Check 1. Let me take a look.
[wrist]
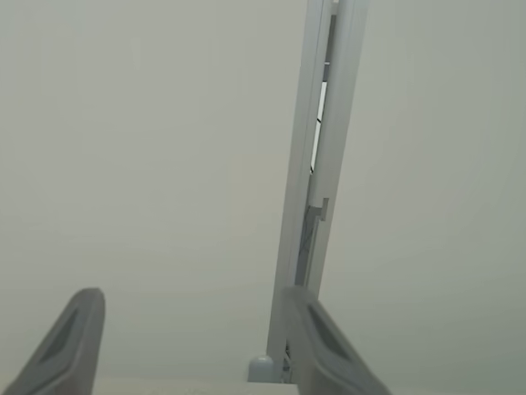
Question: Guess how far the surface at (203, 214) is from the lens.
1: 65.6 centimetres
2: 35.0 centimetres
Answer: 1: 65.6 centimetres

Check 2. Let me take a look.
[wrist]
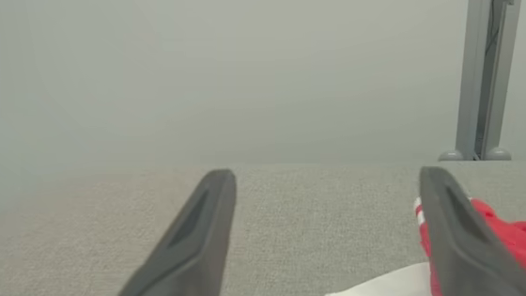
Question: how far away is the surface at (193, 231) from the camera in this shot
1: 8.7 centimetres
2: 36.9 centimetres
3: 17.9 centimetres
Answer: 1: 8.7 centimetres

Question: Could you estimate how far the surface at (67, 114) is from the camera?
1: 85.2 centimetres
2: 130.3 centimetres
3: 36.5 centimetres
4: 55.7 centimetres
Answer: 1: 85.2 centimetres

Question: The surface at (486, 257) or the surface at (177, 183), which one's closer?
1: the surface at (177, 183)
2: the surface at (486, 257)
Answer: 2: the surface at (486, 257)

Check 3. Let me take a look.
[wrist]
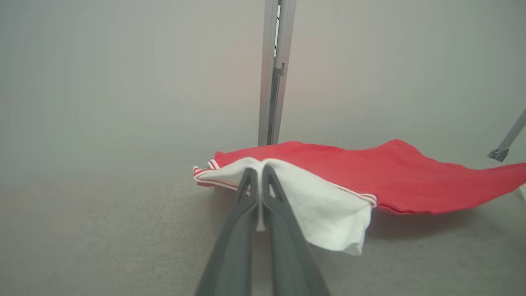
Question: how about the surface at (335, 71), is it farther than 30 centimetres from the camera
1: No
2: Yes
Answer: 2: Yes

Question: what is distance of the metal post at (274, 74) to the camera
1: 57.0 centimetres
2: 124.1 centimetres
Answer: 1: 57.0 centimetres

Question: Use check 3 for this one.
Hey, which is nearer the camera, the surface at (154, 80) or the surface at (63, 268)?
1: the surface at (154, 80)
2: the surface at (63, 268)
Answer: 2: the surface at (63, 268)

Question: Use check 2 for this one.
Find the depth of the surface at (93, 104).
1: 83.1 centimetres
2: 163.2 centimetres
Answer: 1: 83.1 centimetres

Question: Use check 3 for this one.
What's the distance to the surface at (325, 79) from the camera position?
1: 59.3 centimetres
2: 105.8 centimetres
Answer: 1: 59.3 centimetres

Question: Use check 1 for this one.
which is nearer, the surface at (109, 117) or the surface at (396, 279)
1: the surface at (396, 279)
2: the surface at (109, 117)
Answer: 2: the surface at (109, 117)

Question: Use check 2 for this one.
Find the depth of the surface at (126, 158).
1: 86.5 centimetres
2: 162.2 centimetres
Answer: 1: 86.5 centimetres

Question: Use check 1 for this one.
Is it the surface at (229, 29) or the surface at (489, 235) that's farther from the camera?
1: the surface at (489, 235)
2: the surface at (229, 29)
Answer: 1: the surface at (489, 235)

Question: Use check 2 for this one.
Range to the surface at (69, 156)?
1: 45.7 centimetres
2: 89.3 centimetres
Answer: 2: 89.3 centimetres

